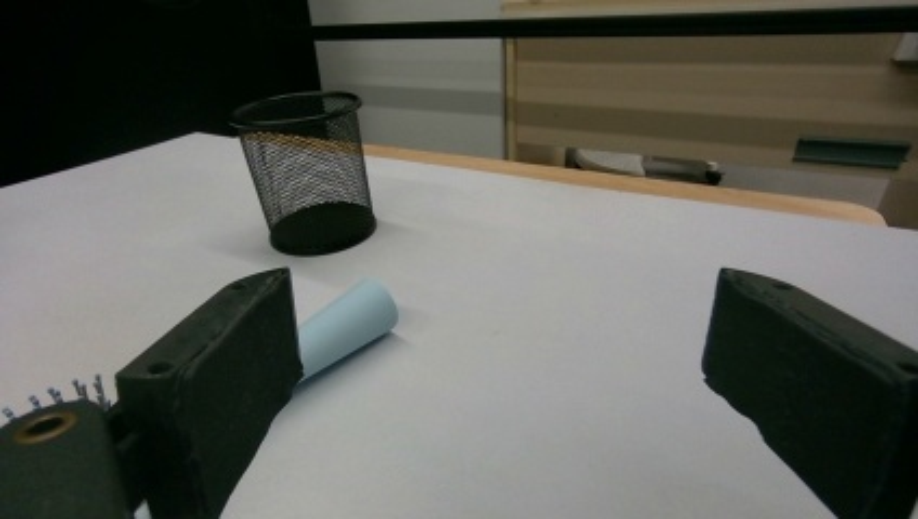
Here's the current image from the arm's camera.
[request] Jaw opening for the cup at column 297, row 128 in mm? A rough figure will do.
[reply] 76 millimetres
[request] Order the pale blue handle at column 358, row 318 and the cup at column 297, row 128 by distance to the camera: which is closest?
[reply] the pale blue handle
